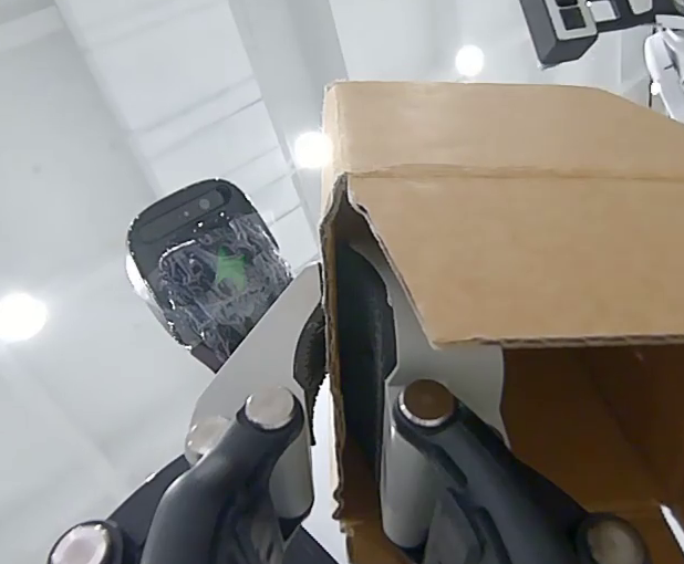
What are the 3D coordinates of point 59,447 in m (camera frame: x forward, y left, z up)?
(4.384, 2.293, -1.335)

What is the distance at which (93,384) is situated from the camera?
4366mm

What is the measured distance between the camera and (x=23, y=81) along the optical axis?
12.191 ft

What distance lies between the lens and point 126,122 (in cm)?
407.1

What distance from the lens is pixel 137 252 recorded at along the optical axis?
57.9 centimetres

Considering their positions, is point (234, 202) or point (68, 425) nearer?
point (234, 202)

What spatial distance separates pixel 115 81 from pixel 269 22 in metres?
1.42

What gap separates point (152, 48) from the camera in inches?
158.93

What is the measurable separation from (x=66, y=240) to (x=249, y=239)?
13.085 feet

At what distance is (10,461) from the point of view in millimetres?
4220

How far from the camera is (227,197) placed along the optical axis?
61.0cm

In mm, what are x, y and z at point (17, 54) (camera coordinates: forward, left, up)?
(3659, 2217, 1533)

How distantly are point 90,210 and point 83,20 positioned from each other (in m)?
1.34

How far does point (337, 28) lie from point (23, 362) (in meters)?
3.73

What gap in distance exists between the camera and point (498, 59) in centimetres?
605.4

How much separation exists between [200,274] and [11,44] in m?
4.02

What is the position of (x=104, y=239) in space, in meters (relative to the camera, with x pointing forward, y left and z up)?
(4.189, 1.848, 0.316)

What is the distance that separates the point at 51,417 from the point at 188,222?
4410mm

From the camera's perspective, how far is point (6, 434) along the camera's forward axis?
163.98 inches
